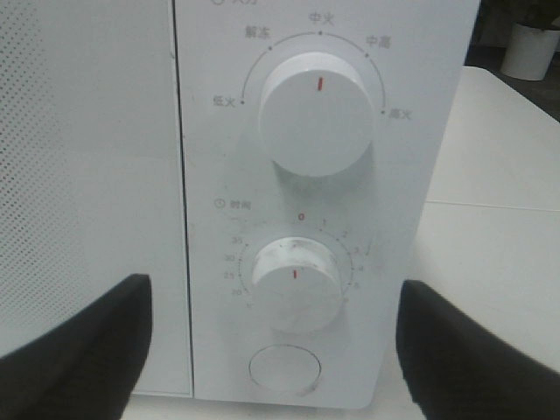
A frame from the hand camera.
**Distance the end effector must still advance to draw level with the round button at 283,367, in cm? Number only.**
7.0

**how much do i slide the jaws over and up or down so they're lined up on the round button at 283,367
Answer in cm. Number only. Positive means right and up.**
[+0.3, -8.5]

